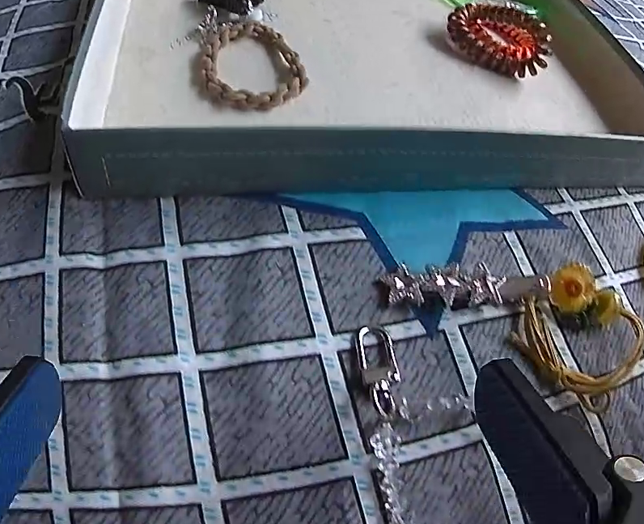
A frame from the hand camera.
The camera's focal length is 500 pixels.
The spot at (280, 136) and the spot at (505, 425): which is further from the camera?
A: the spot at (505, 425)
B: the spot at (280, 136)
B
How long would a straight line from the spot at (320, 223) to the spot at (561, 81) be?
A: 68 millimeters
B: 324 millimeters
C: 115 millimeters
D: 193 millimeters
D
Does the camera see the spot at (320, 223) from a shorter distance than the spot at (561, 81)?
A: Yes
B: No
A
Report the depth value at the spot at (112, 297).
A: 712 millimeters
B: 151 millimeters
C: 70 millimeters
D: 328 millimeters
B
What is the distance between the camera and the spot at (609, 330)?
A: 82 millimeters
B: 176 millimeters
B
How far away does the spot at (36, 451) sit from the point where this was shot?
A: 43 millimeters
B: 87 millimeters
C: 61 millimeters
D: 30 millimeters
B
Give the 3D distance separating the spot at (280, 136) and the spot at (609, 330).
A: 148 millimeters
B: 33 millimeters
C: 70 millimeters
A
